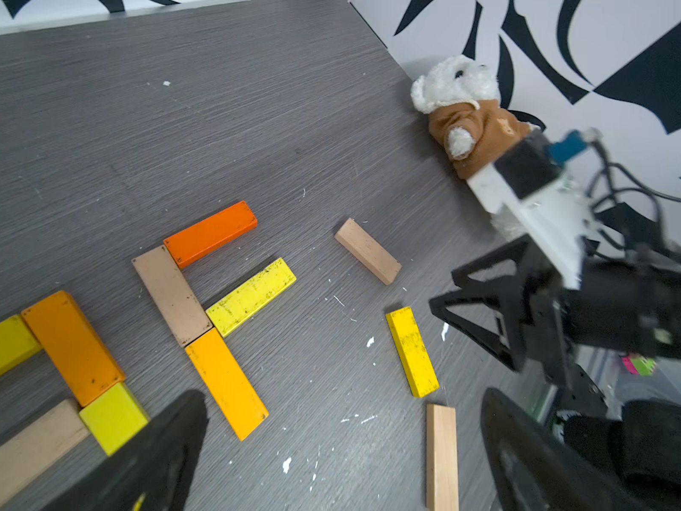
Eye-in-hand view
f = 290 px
what is distance of the orange block at [202, 238] to the camera
1) 64.7 cm
2) 29.4 cm
2) 29.4 cm
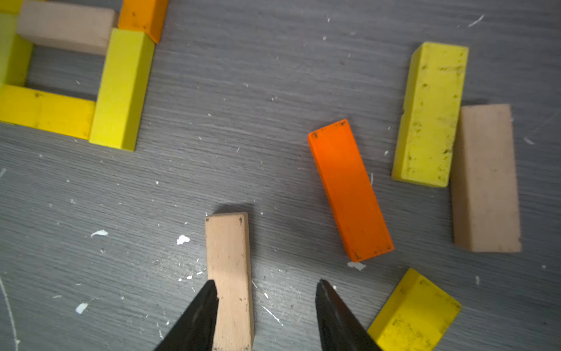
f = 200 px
what is distance of the orange-yellow block at [143, 13] to the camera
1) 15.9 cm
2) 28.4 cm
3) 5.0 cm
4) 8.9 cm
1) 15.9 cm
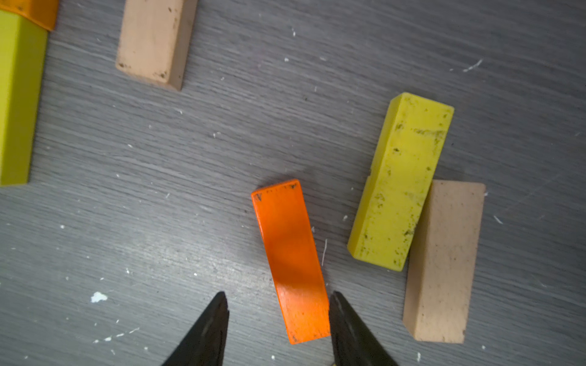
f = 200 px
what is distance of the tan block at [442, 254] to the camera
1) 17.7 cm
2) 11.7 cm
2) 11.7 cm
